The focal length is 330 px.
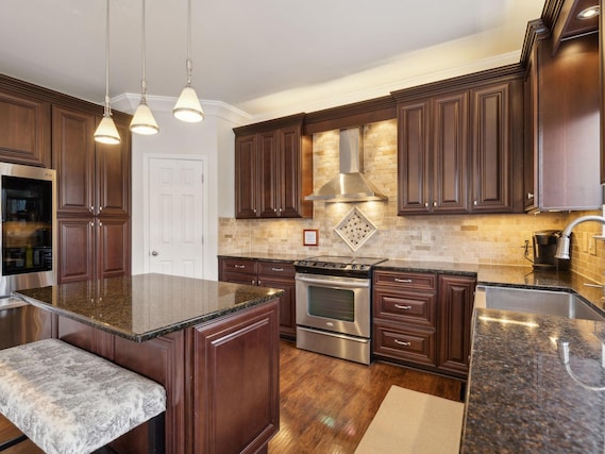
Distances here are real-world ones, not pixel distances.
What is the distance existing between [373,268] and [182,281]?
172cm

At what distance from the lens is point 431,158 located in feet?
10.1

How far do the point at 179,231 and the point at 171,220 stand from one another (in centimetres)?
15

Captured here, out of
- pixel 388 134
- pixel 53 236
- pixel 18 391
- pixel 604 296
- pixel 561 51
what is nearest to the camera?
pixel 18 391

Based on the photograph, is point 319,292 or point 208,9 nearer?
point 208,9

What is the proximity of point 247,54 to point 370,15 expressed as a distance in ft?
3.65

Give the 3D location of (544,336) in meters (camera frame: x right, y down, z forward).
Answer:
(0.78, 0.36, 1.10)

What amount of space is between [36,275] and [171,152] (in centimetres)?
184

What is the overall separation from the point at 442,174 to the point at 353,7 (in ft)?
5.14

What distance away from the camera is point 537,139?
2169 mm

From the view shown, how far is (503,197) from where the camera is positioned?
279 cm

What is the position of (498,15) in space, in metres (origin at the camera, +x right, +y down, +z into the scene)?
(1.41, -1.53, 2.43)

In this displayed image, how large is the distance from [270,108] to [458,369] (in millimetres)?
3578

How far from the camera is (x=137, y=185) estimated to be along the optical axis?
12.0 feet

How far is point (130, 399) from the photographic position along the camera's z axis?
1.23m

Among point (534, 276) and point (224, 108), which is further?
point (224, 108)

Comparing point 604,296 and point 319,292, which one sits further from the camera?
point 319,292

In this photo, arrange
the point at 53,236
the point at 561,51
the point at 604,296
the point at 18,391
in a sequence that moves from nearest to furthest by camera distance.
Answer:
the point at 18,391, the point at 604,296, the point at 561,51, the point at 53,236

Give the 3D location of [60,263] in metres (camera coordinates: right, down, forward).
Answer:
(-2.26, 0.34, 2.98)

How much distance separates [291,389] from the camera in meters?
2.56

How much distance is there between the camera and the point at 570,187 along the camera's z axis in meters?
2.09

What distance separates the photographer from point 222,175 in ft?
13.6

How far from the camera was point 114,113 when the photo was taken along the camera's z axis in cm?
340
